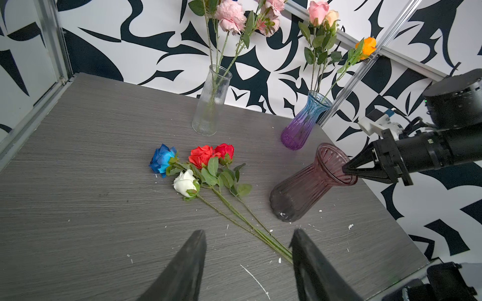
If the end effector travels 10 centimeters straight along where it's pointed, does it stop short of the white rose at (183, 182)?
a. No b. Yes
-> b
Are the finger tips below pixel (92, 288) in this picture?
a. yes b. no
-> b
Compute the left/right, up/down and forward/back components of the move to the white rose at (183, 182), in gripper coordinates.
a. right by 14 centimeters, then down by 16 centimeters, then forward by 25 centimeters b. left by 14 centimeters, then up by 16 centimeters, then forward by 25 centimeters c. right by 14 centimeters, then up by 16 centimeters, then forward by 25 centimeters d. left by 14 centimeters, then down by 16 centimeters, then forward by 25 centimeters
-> d
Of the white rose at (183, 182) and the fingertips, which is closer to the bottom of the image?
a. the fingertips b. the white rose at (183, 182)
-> a
